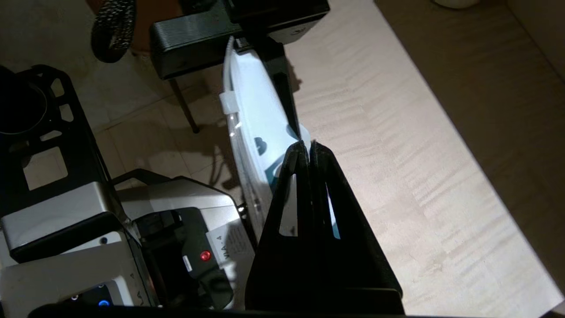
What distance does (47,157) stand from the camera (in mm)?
473

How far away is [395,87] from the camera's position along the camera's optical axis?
0.314m

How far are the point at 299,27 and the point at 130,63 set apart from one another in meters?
1.237

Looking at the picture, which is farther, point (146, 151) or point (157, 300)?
point (146, 151)

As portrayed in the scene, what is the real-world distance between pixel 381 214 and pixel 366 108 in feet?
0.369

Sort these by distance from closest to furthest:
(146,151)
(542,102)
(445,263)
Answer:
1. (445,263)
2. (542,102)
3. (146,151)

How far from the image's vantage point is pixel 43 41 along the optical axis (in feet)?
3.936

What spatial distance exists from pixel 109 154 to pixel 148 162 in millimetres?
153

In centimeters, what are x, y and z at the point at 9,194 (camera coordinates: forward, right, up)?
(43.7, -42.8, -5.6)

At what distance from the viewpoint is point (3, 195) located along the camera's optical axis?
0.436 m

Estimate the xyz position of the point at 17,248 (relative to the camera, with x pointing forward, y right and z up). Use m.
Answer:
(0.416, -0.396, -0.133)

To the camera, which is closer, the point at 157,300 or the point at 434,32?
the point at 434,32

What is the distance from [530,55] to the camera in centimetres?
33.2

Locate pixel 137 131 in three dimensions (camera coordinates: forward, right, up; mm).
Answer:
(1115, -579, 108)

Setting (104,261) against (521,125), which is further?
(104,261)

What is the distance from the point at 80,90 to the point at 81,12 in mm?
378

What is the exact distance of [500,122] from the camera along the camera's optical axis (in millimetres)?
311

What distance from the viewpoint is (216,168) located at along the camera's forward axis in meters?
1.096

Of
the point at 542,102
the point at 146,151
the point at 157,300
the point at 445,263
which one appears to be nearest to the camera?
the point at 445,263

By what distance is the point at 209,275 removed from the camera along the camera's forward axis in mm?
755

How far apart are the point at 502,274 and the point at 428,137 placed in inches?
5.95

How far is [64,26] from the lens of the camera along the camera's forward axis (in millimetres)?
1218

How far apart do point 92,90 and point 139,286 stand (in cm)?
103.4
